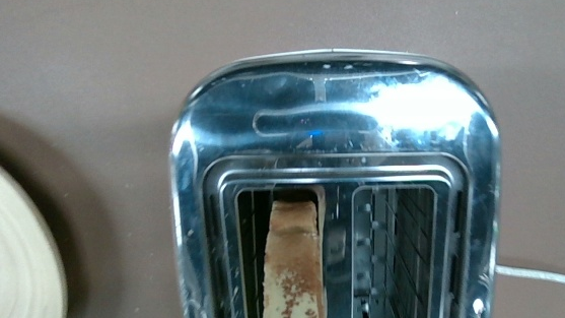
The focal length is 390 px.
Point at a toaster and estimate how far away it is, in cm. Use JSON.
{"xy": [383, 137], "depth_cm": 16.5}
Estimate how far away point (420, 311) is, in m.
0.215
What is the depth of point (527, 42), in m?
0.326
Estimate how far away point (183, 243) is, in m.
0.180
